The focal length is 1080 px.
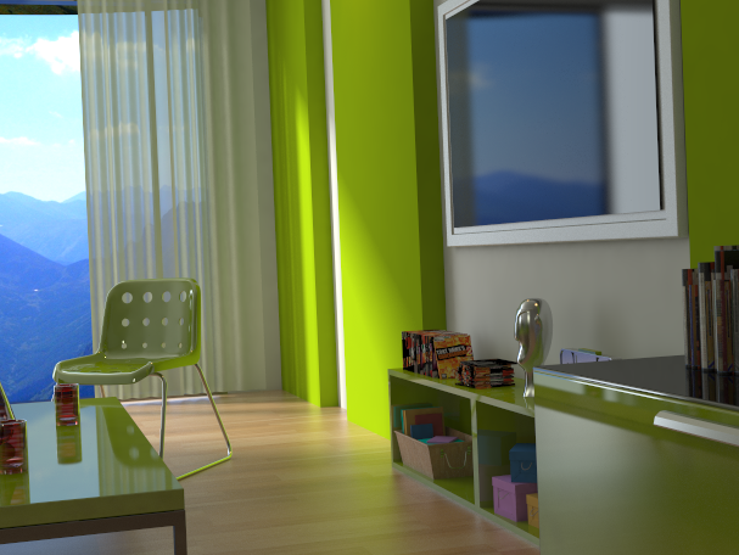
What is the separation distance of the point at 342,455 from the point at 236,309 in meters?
2.20

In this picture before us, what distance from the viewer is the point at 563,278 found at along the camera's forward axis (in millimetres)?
3414

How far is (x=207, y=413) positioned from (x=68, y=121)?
735cm

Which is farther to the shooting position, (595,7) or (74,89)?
(74,89)

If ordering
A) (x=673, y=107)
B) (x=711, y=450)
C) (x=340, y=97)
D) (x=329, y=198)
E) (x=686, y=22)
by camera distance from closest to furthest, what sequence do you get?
(x=711, y=450), (x=686, y=22), (x=673, y=107), (x=340, y=97), (x=329, y=198)

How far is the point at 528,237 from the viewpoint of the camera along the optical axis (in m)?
3.55

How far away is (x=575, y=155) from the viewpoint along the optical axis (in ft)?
10.6

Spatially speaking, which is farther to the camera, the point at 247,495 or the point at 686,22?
the point at 247,495

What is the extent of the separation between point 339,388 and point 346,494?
2133 mm

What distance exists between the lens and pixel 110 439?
9.67ft

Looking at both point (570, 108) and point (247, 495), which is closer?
point (570, 108)

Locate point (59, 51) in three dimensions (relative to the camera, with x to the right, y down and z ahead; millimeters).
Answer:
(-3545, -2579, 12164)

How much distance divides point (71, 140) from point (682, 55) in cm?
1039

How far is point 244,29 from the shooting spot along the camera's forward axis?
6.46 m

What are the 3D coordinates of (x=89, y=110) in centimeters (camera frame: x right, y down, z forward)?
(-163, -98, 622)

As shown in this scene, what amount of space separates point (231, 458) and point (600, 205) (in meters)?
2.07

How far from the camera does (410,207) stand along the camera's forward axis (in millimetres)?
4383

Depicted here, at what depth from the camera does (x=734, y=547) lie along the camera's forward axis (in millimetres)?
1661

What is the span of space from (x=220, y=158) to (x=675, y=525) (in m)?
4.98

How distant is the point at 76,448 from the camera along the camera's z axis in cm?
283

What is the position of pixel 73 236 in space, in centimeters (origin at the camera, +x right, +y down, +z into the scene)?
(-339, -47, 1223)

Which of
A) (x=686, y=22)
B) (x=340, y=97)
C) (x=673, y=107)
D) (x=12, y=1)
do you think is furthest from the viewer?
(x=12, y=1)

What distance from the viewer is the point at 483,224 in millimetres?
3882
